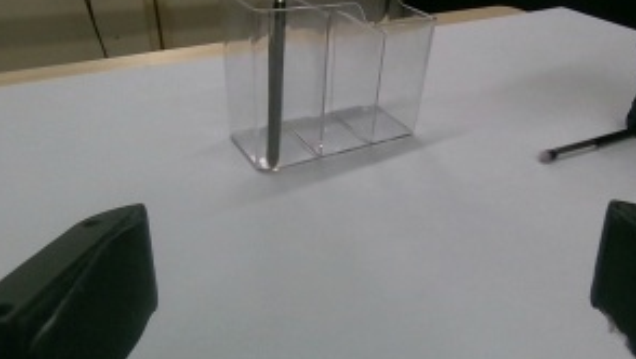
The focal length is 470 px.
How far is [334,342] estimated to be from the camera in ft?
0.64

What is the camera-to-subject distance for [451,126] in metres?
0.36

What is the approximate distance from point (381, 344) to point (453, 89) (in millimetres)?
290

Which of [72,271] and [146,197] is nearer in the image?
[72,271]

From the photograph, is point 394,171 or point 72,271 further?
point 394,171

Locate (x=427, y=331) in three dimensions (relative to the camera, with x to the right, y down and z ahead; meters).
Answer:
(0.048, 0.067, 0.202)

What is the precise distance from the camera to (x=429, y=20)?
0.978ft

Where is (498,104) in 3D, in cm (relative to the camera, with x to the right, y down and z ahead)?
(15.6, -6.4, 40.2)

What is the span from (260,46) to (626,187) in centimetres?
25.3

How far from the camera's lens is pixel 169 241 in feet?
0.80

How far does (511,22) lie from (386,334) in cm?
54.1

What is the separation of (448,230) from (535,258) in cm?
4.7

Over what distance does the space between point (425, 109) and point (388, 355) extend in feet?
0.80

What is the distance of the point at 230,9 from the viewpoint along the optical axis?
10.63 inches

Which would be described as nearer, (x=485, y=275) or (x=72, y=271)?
(x=72, y=271)

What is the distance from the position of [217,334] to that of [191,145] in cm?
16.0

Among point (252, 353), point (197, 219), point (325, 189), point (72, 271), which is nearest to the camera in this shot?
point (72, 271)

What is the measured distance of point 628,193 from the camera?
299 millimetres

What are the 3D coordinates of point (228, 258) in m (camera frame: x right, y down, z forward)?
(-0.045, 0.040, 0.234)

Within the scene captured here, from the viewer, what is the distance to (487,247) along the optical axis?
0.25m

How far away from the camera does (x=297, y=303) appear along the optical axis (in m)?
0.21

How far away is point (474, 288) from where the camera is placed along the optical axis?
22.5 centimetres

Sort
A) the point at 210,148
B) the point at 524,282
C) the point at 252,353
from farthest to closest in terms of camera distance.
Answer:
the point at 210,148, the point at 524,282, the point at 252,353
